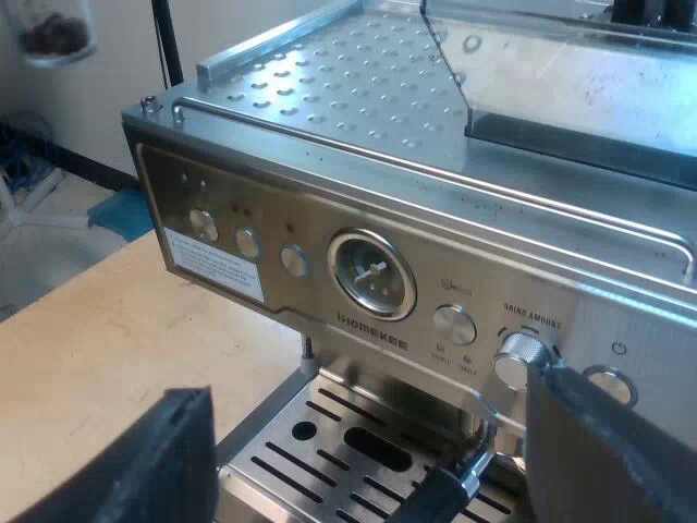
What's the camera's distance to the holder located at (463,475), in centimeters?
34.6
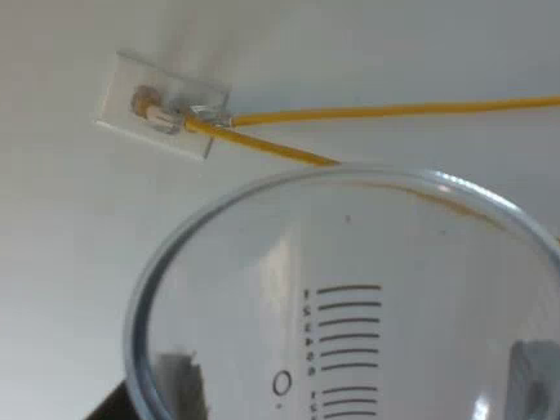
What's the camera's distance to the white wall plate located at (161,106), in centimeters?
78.9
